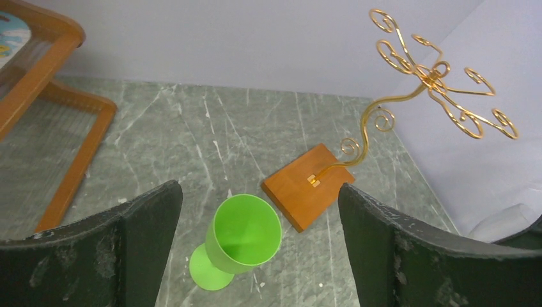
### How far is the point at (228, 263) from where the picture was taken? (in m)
The camera is 0.298 metres from the point at (228, 263).

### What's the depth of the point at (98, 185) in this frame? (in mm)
It's roughly 426 millimetres from the lens.

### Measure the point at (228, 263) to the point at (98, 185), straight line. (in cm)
I get 26.7 centimetres.

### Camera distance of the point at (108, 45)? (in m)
About 0.495 metres.

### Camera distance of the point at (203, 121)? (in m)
Roughly 0.585 metres from the viewpoint.

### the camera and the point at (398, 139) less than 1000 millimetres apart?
yes

